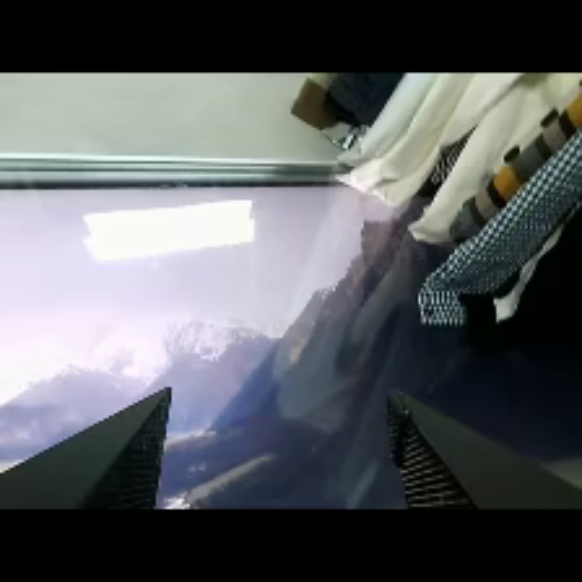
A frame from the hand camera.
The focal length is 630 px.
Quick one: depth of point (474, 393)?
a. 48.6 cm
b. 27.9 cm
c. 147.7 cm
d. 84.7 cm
d. 84.7 cm

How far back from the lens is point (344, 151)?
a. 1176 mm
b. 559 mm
a. 1176 mm

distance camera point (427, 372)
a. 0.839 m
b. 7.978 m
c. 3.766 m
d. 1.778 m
a. 0.839 m

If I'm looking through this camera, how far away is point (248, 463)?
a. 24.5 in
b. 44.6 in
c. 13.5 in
a. 24.5 in

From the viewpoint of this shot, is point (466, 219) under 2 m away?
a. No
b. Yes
b. Yes

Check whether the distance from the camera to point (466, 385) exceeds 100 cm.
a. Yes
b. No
b. No

